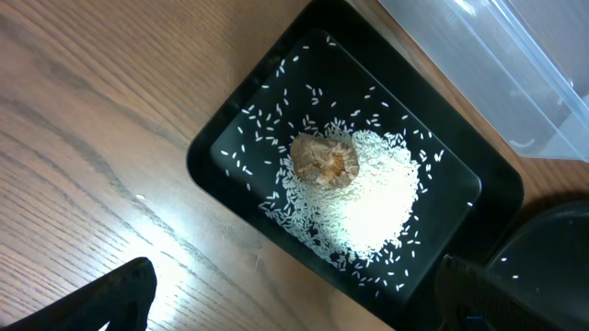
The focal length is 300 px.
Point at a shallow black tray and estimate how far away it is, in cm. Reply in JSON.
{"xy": [352, 64], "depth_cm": 28.1}
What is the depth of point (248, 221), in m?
0.24
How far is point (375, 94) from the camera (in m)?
0.29
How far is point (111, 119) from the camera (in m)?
0.24
